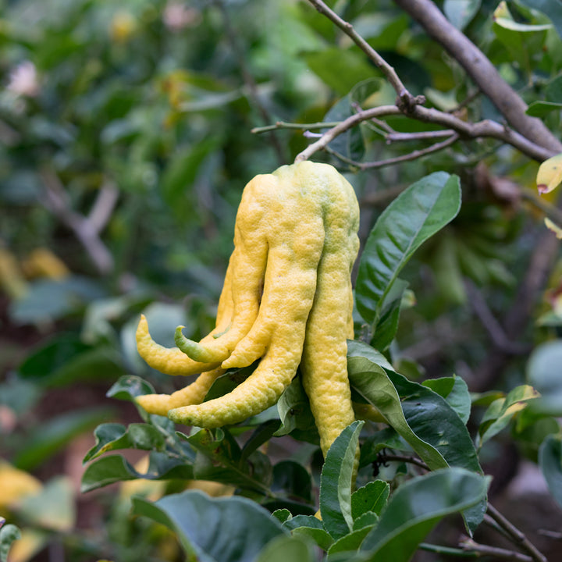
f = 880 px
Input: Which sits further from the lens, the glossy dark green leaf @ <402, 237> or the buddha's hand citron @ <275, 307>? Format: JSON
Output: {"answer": "glossy dark green leaf"}
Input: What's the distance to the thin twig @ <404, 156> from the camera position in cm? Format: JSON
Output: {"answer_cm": 57.2}
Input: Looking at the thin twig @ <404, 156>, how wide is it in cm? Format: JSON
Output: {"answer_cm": 0.4}
